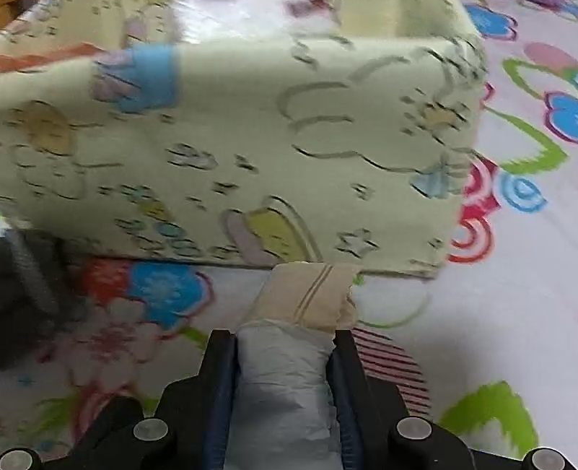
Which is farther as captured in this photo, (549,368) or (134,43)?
(134,43)

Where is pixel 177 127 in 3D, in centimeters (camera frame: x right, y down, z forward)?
(-3.3, -3.2, 12.5)

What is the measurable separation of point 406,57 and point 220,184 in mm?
71

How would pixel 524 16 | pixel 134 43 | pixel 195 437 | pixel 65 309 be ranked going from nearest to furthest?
pixel 195 437, pixel 65 309, pixel 134 43, pixel 524 16

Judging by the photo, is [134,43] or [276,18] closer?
[276,18]

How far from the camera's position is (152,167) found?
0.138 metres

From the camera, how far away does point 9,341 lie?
147 millimetres

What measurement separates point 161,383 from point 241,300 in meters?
0.044

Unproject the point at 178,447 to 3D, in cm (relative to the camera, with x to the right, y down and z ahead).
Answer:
(-2.0, 4.0, 7.4)

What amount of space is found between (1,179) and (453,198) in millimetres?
164

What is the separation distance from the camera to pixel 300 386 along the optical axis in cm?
10.0

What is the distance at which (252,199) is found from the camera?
14.4 centimetres

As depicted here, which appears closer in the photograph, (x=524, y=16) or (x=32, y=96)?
(x=32, y=96)

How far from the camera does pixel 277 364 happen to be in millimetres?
105

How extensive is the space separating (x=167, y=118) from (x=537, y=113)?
22.7 centimetres

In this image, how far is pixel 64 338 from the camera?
0.163 m

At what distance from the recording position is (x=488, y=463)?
0.233 feet

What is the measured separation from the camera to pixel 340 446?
89 millimetres

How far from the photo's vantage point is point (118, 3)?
23.1cm

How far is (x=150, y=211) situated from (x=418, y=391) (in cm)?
11.3

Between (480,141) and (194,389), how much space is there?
0.655 feet

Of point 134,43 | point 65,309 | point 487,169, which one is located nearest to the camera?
point 65,309

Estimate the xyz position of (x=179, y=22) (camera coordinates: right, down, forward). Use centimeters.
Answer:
(-3.2, -6.2, 11.7)
